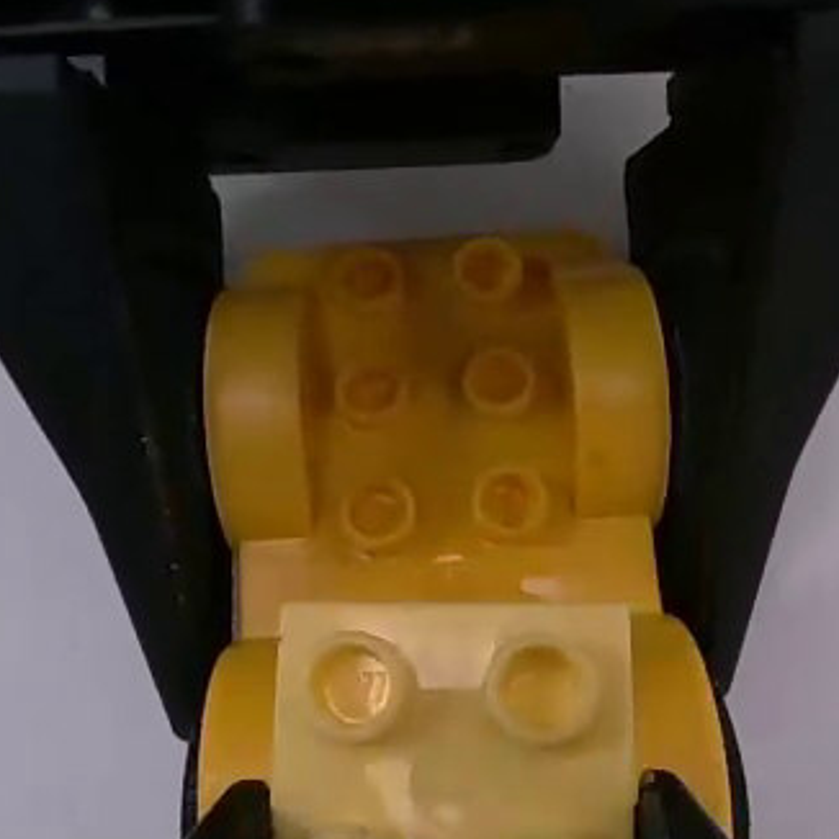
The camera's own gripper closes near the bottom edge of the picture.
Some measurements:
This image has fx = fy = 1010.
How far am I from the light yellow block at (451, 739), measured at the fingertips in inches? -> 0.5 in.
